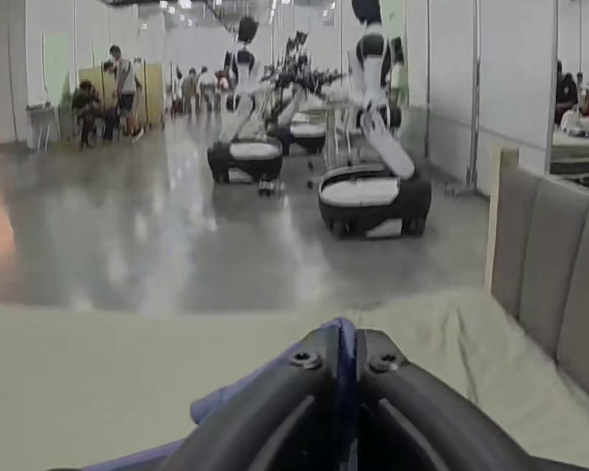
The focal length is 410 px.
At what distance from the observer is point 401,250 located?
2.400m

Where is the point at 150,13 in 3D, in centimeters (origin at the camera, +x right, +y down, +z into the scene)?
(-304.6, -431.7, 710.5)

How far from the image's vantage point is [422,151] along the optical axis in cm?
433.1

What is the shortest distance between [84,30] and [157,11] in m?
1.562

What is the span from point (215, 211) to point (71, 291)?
1.401 metres

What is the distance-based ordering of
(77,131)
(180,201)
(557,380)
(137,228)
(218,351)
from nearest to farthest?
(557,380)
(218,351)
(137,228)
(180,201)
(77,131)

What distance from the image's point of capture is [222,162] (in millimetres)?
3804

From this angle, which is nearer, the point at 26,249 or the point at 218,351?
the point at 218,351

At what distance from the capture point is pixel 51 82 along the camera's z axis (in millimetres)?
6409

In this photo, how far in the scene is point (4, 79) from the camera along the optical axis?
18.718 ft

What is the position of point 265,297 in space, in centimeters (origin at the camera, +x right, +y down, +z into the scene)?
(-14.4, 31.1, 202.4)

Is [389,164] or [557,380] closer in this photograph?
[557,380]

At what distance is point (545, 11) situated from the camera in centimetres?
184.1

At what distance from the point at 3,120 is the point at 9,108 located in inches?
10.20

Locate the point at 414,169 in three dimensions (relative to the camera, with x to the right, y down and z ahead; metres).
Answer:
(0.782, -0.420, 2.548)

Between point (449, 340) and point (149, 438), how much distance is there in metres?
0.638

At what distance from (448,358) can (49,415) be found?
0.804 meters

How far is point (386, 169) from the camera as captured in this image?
2.627m

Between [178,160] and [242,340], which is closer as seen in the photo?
[242,340]

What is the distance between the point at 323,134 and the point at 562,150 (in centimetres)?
285.3

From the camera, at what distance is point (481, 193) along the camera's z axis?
3.126 meters

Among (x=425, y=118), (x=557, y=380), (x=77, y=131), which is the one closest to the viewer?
(x=557, y=380)

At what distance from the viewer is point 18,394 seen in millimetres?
704
